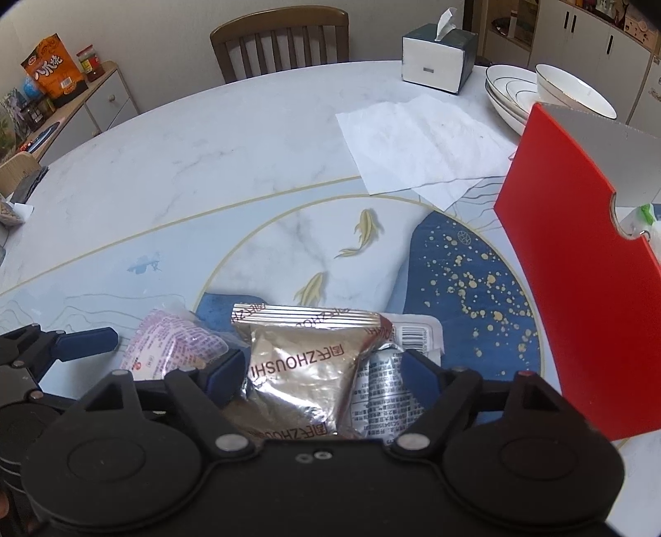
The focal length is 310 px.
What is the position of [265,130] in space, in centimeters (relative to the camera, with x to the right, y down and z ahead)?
(-6.7, -17.4, 31.8)

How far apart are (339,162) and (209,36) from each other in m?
0.931

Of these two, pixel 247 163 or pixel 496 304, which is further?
pixel 247 163

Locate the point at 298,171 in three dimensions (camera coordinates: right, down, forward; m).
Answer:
(-0.025, -0.103, 0.274)

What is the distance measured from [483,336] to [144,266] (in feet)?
0.894

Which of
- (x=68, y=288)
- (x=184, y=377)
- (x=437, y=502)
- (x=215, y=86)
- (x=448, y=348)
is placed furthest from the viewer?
(x=215, y=86)

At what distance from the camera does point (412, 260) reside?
21.6cm

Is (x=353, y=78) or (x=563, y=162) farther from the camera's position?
(x=353, y=78)

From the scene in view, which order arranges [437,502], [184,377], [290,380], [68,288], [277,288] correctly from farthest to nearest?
[68,288]
[277,288]
[290,380]
[184,377]
[437,502]

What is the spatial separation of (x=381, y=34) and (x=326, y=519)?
124.2 centimetres

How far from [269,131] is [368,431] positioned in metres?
0.312

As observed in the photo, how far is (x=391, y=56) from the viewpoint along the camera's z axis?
91.4cm

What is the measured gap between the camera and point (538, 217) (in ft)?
0.569

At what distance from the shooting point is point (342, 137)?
0.970 ft

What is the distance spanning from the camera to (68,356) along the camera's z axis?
0.153 metres

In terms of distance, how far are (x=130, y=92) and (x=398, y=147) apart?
1108mm

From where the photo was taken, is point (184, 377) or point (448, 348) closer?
point (184, 377)

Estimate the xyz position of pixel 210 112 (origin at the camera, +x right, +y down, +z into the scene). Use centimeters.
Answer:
(-15.8, -23.6, 36.1)

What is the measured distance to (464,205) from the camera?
0.238 meters

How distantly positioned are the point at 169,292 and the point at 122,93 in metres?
1.033

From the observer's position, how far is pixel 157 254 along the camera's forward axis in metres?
0.242

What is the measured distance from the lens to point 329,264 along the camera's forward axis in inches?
8.66

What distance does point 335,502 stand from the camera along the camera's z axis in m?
0.041
